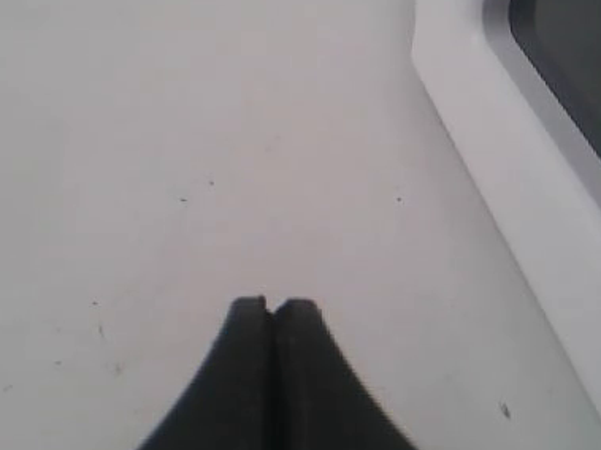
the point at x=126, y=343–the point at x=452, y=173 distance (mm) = 159
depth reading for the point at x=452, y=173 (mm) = 343
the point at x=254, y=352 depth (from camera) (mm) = 99
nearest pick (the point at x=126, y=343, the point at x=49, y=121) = point at x=126, y=343
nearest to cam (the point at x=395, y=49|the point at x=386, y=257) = point at x=386, y=257
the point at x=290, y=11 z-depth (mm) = 428
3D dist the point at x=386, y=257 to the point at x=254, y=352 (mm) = 211
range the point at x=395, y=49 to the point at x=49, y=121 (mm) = 181
